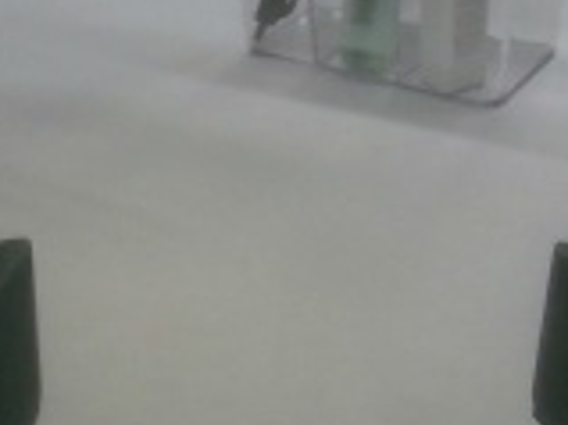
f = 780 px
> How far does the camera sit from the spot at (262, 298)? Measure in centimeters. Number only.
23.6
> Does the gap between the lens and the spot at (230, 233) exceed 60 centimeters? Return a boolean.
False
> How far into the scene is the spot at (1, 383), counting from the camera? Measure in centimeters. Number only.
8.5
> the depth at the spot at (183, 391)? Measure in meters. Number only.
0.208
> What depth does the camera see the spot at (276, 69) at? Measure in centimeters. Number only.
35.8
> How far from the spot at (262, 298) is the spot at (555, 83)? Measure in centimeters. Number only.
16.3
